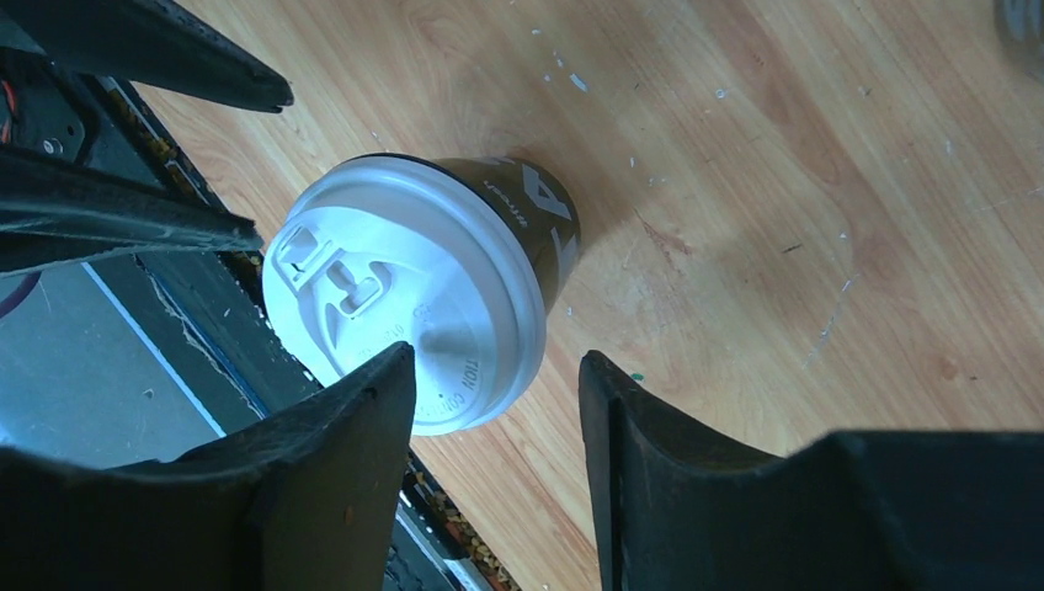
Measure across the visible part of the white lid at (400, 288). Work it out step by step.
Real size ≈ 8.1 cm
Edges: (287, 219), (536, 371)
Size in pixels = sqrt((536 - 287)^2 + (371 - 219)^2) = 292 px
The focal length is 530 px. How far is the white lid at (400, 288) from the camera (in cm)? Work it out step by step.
Distance = focal length * real size / size in pixels = 530 * 8.1 / 292 = 14.7 cm
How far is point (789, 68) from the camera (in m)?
0.181
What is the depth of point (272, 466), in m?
0.067
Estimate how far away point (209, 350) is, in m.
0.369
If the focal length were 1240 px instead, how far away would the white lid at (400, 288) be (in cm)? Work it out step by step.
Distance = focal length * real size / size in pixels = 1240 * 8.1 / 292 = 34.4 cm
